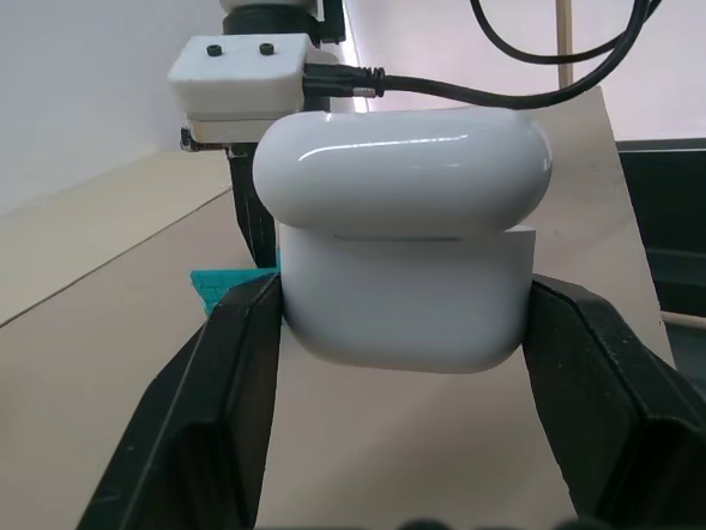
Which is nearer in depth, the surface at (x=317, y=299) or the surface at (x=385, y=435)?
The surface at (x=317, y=299).
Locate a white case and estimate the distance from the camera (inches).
(x=405, y=247), 3.3 inches
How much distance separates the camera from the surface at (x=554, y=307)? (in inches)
3.1 inches.
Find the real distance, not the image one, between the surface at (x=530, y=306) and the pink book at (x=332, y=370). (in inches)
This photo doesn't show any pink book.
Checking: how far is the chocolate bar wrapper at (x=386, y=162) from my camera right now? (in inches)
I can't find the chocolate bar wrapper in this picture.
